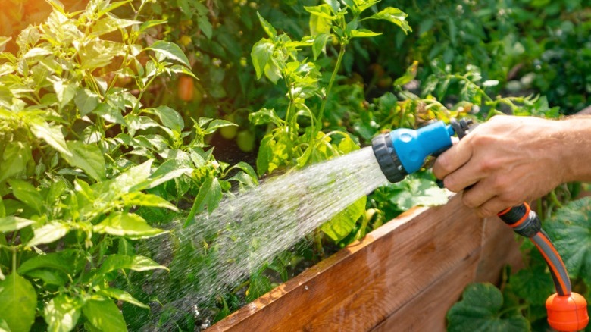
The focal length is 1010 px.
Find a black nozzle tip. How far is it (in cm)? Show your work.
Location: (388, 158)
Endpoints: (377, 136), (398, 181)
Span in the image = sqrt((398 - 377)**2 + (181 - 136)**2) = 50 px
True span ~ 5.7 cm
Distance = focal length * true span / span in the image = 1010 * 5.7 / 50 = 115.1 cm
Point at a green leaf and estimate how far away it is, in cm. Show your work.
Location: (126, 226)
Endpoints: (93, 226), (165, 231)
Span in the image = sqrt((165 - 93)**2 + (231 - 226)**2) = 72 px
True span ~ 6.7 cm
Distance = focal length * true span / span in the image = 1010 * 6.7 / 72 = 94.0 cm
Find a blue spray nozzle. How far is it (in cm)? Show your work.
Location: (414, 146)
Endpoints: (377, 161), (471, 122)
Span in the image = sqrt((471 - 377)**2 + (161 - 122)**2) = 102 px
True span ~ 11.7 cm
Distance = focal length * true span / span in the image = 1010 * 11.7 / 102 = 115.9 cm
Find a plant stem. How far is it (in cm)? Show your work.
Location: (330, 86)
Endpoints: (318, 129), (344, 45)
Span in the image = sqrt((344 - 318)**2 + (129 - 45)**2) = 88 px
True span ~ 10.8 cm
Distance = focal length * true span / span in the image = 1010 * 10.8 / 88 = 124.0 cm
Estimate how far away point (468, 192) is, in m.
1.226
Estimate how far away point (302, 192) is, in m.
1.244
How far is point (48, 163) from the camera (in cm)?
108.9
